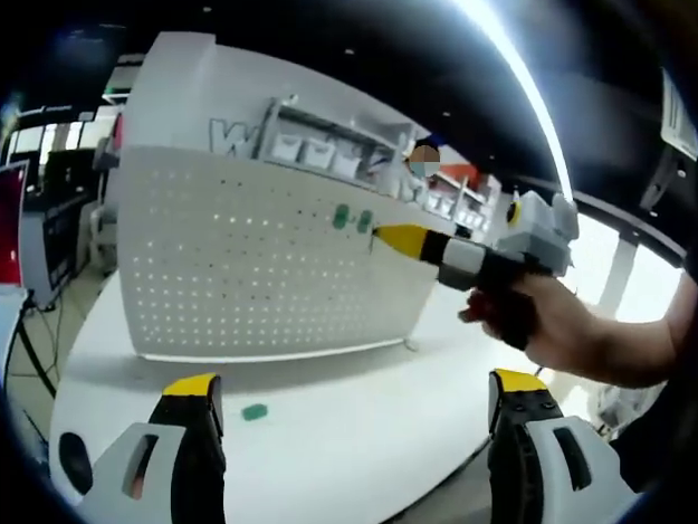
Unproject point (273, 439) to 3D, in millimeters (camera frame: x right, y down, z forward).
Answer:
(-119, 274, 279)

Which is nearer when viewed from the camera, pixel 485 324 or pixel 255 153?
pixel 485 324

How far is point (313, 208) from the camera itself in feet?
1.237

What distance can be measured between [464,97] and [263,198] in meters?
3.193

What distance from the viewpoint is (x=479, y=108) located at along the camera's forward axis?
92.11 inches

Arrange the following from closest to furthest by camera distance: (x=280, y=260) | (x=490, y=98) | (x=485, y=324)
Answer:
1. (x=485, y=324)
2. (x=280, y=260)
3. (x=490, y=98)

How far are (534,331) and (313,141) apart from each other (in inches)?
91.01

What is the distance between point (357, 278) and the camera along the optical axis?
485mm

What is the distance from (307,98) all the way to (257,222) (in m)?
2.827

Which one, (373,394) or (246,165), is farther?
(373,394)

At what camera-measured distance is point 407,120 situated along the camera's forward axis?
313.3 centimetres

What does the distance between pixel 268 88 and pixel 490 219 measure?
15.867ft

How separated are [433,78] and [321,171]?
1822mm

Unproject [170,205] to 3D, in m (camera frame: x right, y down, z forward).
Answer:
(-0.252, -0.081, 0.259)

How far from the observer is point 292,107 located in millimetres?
1863

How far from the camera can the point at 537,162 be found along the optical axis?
9.626ft

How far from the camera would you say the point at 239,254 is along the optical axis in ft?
1.128

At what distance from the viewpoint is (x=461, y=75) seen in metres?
1.843

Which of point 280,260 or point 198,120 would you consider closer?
point 280,260

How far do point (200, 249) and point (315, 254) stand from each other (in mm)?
196

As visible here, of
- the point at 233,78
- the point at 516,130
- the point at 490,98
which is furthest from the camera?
the point at 516,130

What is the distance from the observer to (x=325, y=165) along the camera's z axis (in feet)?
7.246

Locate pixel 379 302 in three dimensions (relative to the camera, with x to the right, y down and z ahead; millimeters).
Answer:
(71, 94, 550)
